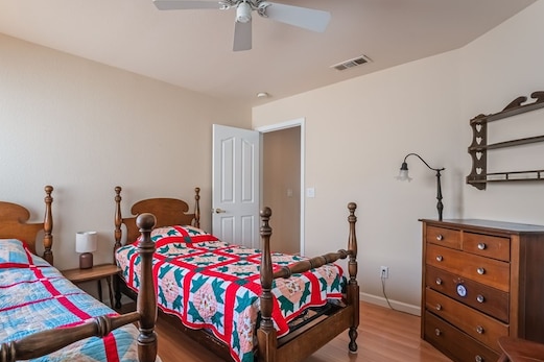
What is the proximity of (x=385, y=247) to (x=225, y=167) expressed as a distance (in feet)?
7.06

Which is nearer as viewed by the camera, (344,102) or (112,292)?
(112,292)

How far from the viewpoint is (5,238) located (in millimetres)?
2267

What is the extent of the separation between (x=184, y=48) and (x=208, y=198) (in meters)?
1.91

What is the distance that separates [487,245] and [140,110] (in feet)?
10.9

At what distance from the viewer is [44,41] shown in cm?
247

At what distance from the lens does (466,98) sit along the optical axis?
274 centimetres

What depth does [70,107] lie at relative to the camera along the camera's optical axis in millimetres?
2714

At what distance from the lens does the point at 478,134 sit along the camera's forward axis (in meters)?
2.59

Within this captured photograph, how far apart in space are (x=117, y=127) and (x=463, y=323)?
11.3ft

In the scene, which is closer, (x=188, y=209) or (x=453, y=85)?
(x=453, y=85)

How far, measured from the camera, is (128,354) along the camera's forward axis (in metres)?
1.09

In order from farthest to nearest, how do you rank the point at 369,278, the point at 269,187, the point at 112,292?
the point at 269,187
the point at 369,278
the point at 112,292

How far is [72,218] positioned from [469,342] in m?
3.37

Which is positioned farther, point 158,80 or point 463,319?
point 158,80

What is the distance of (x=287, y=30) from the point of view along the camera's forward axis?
2.38 metres

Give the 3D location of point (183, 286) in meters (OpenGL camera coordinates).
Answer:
(-0.65, -0.76, -2.08)

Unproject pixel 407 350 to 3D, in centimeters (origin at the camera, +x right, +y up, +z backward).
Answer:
(103, -130, -232)

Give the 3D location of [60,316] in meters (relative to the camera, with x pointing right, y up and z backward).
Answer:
(-0.97, -0.62, -1.26)

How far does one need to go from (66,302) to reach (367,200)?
2.85 m

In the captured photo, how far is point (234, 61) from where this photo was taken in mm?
2905

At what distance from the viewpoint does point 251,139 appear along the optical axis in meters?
4.24

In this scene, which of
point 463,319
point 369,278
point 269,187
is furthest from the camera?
point 269,187
